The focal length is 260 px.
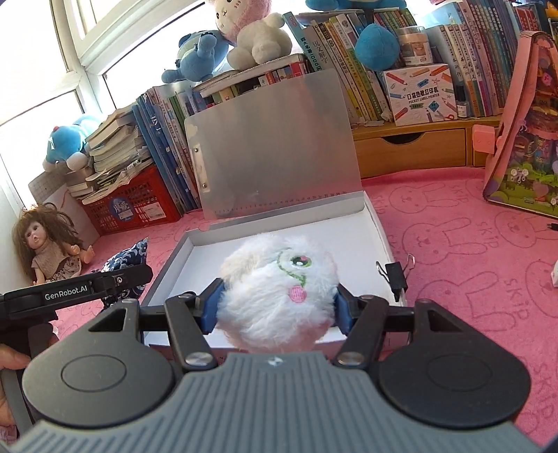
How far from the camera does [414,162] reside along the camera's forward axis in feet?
1.289

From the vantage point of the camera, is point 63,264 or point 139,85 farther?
point 139,85

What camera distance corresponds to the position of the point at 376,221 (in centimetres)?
28.4

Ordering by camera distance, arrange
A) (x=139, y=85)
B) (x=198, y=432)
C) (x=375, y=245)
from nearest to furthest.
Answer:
(x=198, y=432), (x=375, y=245), (x=139, y=85)

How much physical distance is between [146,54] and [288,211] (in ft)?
2.273

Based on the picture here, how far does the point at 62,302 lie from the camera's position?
0.128m

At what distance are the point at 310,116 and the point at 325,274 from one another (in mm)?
338

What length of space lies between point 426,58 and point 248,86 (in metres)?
0.324

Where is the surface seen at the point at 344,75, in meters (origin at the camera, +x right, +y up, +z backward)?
(0.126, 0.267, -0.411)

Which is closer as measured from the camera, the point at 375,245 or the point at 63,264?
the point at 375,245

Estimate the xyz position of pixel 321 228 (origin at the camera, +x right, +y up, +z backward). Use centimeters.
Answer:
(6.5, -1.0, -36.5)

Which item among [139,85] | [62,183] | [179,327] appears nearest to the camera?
[179,327]

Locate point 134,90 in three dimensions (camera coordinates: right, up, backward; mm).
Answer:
(-469, 433, -688)

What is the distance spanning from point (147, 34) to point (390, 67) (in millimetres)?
674

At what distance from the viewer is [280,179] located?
1.491 feet

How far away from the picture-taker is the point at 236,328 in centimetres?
10.3

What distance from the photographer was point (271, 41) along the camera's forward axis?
38.9cm

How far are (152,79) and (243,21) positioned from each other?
403mm

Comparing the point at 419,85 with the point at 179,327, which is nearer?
the point at 179,327

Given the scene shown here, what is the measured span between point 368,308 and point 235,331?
0.056m

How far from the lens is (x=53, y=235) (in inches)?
19.03

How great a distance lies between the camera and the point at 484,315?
0.171 m

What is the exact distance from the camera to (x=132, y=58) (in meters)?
0.621
